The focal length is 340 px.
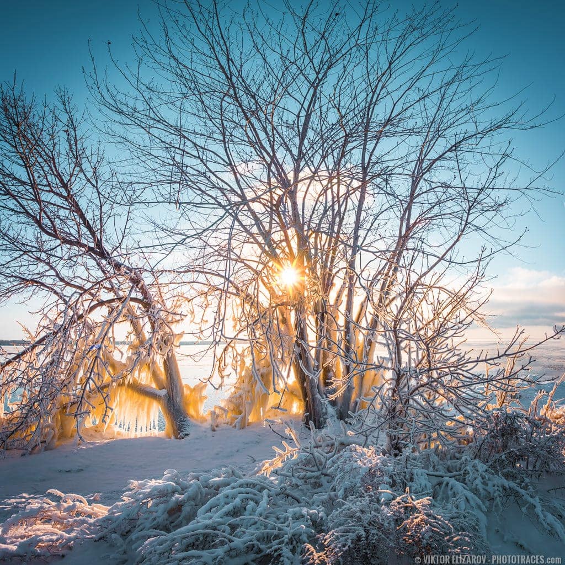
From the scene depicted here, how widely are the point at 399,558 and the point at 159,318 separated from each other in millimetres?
3827

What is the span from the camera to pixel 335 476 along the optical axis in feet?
10.3

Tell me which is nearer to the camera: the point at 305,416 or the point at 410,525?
the point at 410,525

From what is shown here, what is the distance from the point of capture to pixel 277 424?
25.7ft

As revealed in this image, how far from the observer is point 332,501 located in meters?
2.96

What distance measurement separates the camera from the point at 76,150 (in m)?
6.52

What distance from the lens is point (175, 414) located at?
8039mm

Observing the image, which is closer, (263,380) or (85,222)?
(85,222)

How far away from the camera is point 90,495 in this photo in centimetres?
468

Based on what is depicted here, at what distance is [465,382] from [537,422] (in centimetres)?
83

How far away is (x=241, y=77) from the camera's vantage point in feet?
17.1

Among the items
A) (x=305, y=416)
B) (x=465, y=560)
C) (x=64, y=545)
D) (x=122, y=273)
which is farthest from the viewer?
(x=305, y=416)

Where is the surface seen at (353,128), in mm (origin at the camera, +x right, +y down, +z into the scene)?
(1071, -2329, 5199)

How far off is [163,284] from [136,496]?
4.08 meters

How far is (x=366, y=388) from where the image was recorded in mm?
8164

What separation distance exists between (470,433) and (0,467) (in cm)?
774

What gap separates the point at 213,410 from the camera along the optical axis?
8.43 metres

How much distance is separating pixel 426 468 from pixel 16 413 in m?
8.63

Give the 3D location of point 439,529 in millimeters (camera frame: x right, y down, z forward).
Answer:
(989, 1560, 2170)

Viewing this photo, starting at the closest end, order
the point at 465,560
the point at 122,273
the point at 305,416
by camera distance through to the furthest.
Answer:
the point at 465,560 → the point at 122,273 → the point at 305,416

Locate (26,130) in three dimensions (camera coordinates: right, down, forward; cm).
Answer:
(-470, -279, 631)

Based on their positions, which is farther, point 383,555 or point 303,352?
point 303,352

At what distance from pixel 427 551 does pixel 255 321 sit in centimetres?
208
